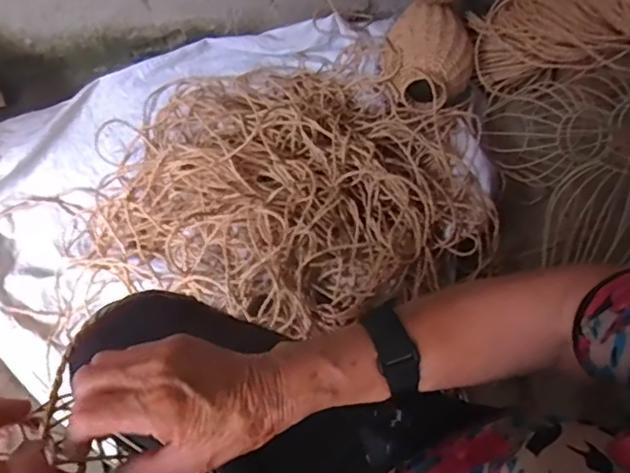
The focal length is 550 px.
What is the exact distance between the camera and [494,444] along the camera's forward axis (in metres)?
0.352

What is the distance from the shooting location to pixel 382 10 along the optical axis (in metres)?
1.367

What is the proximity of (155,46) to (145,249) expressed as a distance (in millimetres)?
522

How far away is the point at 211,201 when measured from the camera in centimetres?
100.8

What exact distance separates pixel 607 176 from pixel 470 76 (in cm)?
36.7

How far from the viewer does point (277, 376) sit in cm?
35.4

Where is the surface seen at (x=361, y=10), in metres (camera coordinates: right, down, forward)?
(0.112, -0.540, 1.282)

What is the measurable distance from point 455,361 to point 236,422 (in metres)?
0.150

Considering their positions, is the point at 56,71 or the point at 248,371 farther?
the point at 56,71

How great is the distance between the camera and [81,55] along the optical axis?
1222 mm

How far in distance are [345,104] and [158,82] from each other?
42.9 centimetres

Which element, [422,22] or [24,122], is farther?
[24,122]

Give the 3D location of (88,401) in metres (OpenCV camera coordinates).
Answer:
(-0.133, 0.096, 0.331)

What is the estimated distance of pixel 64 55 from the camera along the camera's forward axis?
1198mm

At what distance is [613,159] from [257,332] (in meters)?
0.670

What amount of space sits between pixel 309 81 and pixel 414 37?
254 mm

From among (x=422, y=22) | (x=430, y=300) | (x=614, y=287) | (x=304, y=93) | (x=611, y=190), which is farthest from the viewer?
(x=304, y=93)

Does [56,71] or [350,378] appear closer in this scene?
[350,378]

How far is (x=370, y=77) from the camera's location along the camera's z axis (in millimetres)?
1120

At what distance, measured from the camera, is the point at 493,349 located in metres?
0.367

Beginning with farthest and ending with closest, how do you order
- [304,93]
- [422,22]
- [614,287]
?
[304,93], [422,22], [614,287]

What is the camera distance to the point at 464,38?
1.057 metres

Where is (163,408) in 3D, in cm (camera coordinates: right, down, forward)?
(-9.1, 10.3, 33.6)
